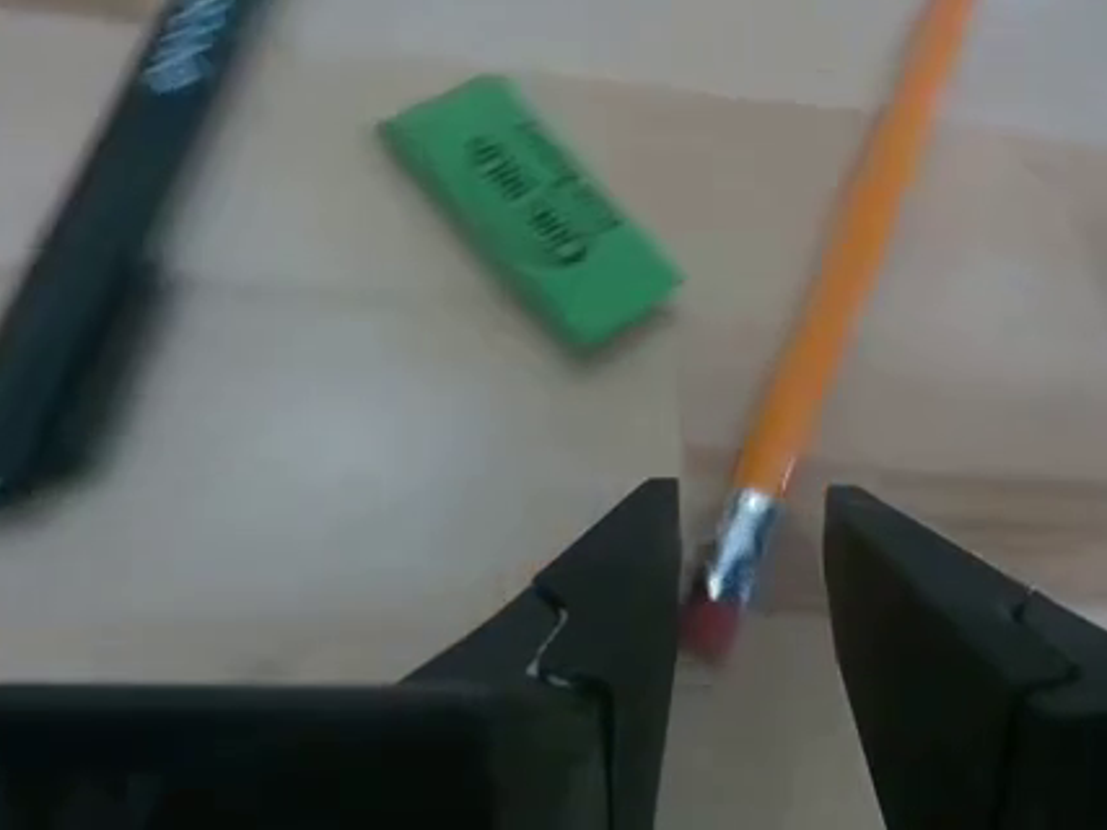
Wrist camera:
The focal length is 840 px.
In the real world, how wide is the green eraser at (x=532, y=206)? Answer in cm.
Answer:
1.9 centimetres
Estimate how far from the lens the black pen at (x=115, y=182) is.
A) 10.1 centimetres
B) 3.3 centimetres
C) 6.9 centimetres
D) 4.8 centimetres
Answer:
A) 10.1 centimetres
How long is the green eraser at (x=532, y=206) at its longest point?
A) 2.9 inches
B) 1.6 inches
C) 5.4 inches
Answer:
B) 1.6 inches
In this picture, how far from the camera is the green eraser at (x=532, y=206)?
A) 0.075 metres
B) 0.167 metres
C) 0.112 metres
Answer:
C) 0.112 metres
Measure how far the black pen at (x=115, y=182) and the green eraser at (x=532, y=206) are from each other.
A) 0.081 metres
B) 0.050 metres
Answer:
B) 0.050 metres
